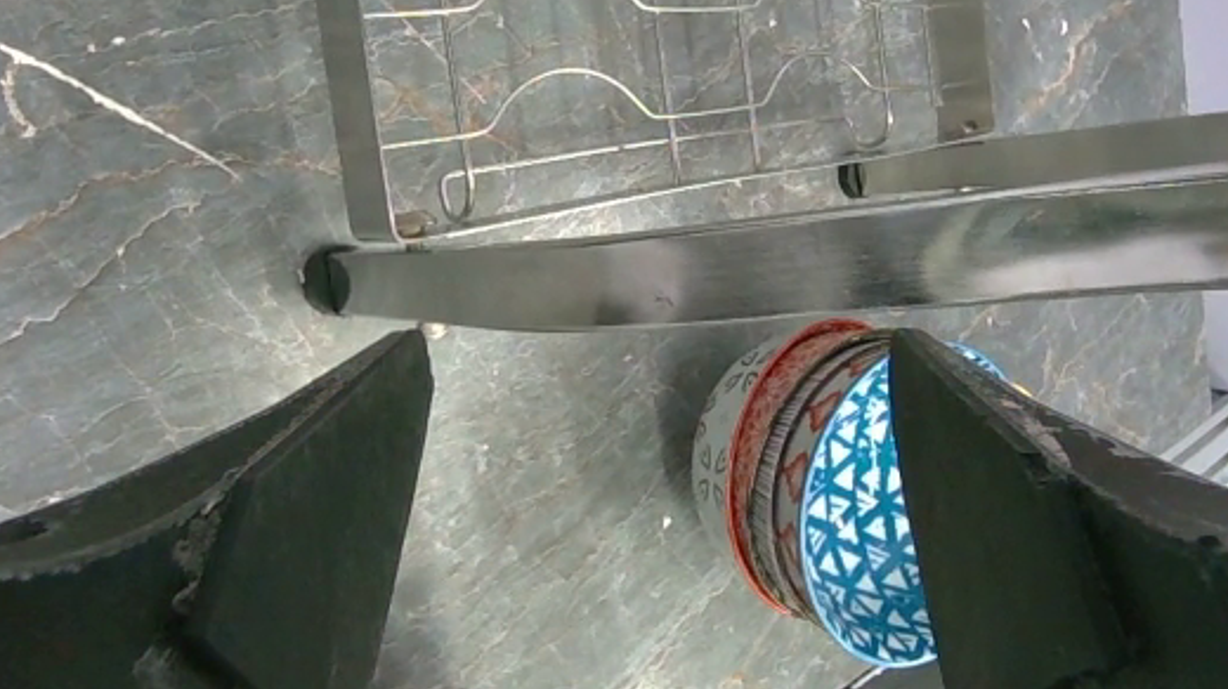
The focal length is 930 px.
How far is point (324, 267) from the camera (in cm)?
29.6
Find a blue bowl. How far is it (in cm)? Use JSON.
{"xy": [860, 567], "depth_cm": 30.6}
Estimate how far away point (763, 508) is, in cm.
32.1
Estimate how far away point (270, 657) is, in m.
0.088
